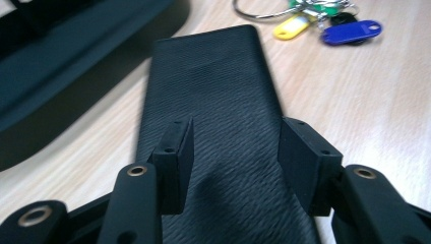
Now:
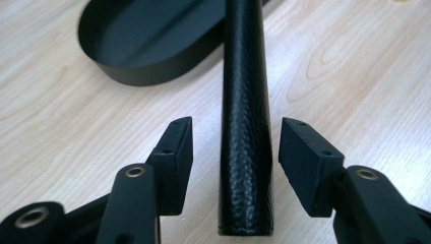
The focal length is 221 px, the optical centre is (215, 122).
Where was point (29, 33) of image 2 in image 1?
out of view
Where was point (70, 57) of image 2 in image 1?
out of view
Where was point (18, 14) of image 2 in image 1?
out of view
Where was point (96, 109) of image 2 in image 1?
out of view
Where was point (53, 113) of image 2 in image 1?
out of view
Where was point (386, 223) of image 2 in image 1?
on the gripper
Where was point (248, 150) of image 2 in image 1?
moved
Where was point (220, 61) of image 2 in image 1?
[86, 129]
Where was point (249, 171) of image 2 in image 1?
moved
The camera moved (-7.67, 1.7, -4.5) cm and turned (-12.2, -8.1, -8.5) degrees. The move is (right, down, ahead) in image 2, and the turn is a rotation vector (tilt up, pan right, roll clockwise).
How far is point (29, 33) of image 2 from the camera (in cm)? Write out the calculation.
In image 1: out of view, so can't triangulate
Estimated depth ≈ 29.5 cm
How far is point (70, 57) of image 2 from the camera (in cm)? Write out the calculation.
In image 1: out of view, so can't triangulate
Estimated depth ≈ 26.2 cm
